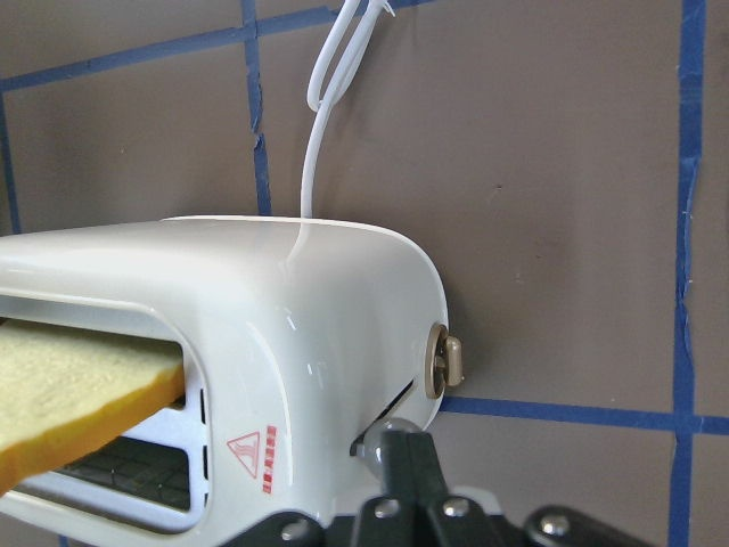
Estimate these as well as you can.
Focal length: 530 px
more remote of point <65, 448> and point <351, 34>: Point <351, 34>
camera depth of point <573, 179>: 28.1 centimeters
nearest pick (point <47, 60>, point <308, 497>): Point <308, 497>
